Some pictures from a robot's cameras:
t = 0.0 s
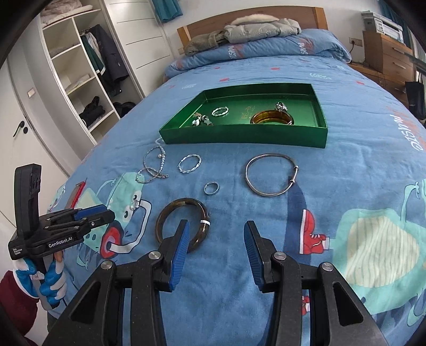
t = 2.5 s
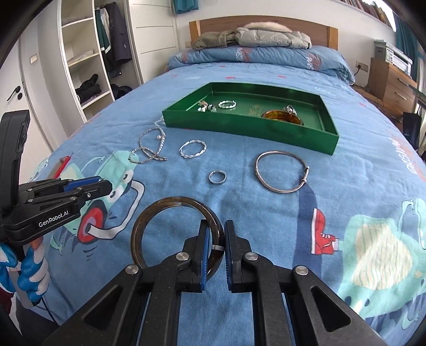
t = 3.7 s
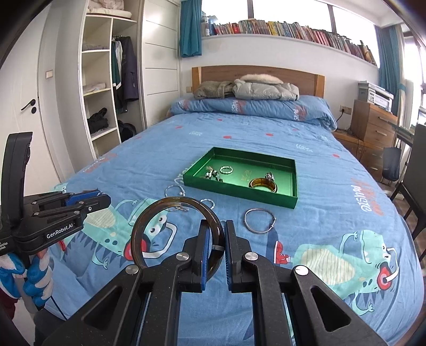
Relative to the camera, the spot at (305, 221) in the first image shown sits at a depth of 14.7 cm.
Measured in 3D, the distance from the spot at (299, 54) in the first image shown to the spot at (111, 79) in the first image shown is 152.8 cm.
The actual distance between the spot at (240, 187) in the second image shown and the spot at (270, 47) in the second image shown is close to 129.3 cm.
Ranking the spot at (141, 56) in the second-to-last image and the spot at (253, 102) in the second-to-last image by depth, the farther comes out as the spot at (141, 56) in the second-to-last image.
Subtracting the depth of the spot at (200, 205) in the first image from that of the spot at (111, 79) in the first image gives 80.8 cm.
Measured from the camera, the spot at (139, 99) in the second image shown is 51.5 cm away.
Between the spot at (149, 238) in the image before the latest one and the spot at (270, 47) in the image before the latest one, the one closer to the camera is the spot at (149, 238) in the image before the latest one.
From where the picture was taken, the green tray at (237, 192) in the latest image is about 39.6 cm away.
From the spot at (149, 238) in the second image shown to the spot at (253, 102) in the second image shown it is 35.0 cm.
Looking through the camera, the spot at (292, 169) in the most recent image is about 51.4 cm away.
